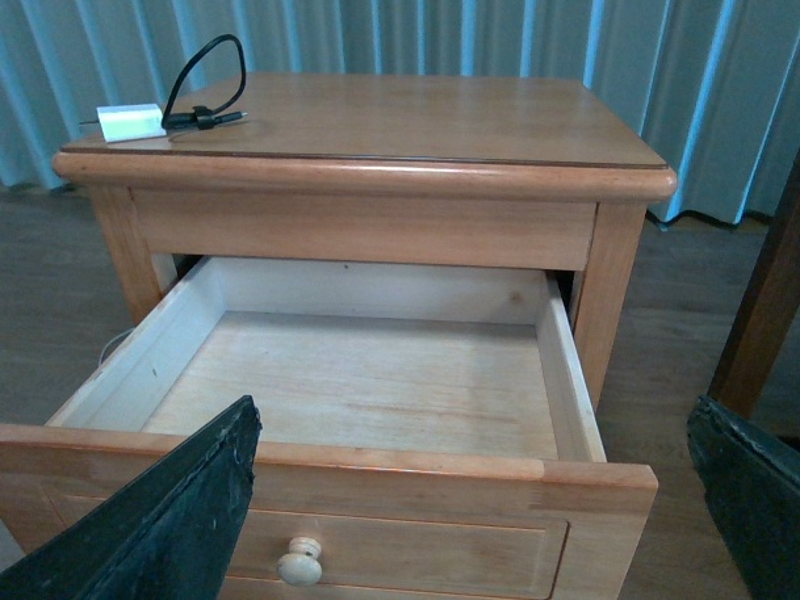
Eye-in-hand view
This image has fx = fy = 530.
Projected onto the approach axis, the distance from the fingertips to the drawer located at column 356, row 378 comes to 28.9 cm.
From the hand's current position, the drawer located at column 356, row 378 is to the left.
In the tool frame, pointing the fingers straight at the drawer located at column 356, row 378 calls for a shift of 6.7 cm left and 23.2 cm down.
